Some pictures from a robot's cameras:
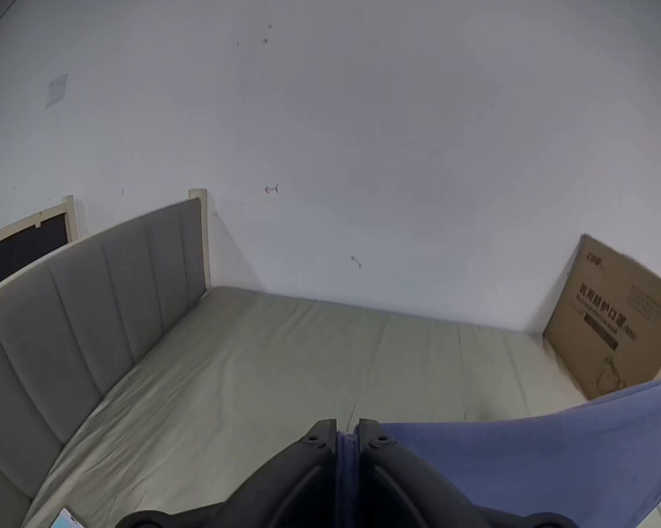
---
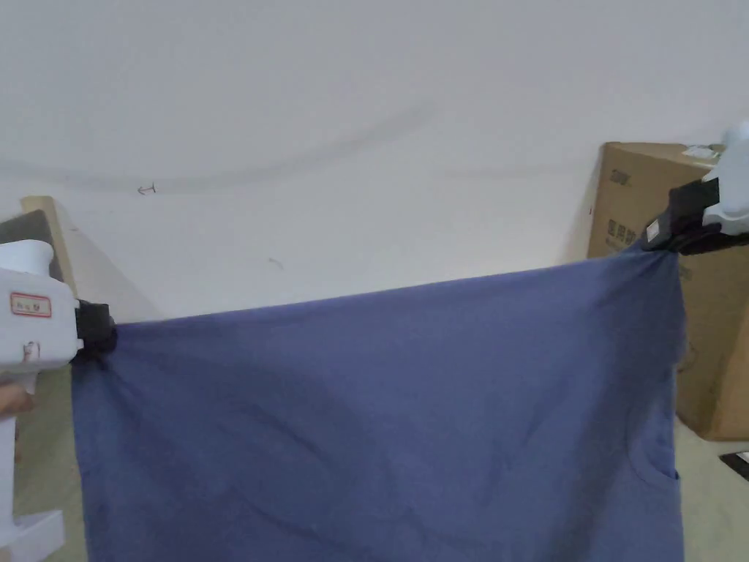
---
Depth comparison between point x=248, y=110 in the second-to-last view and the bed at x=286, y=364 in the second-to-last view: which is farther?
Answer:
Point x=248, y=110 in the second-to-last view is further away.
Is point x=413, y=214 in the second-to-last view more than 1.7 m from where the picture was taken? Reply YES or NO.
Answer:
NO
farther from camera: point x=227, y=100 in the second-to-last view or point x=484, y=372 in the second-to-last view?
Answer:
Probably point x=227, y=100 in the second-to-last view.
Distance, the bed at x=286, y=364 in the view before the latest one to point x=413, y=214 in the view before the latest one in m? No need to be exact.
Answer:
Roughly 0.64 m.
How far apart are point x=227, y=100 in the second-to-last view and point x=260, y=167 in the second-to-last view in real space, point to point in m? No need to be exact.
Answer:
About 0.28 m.
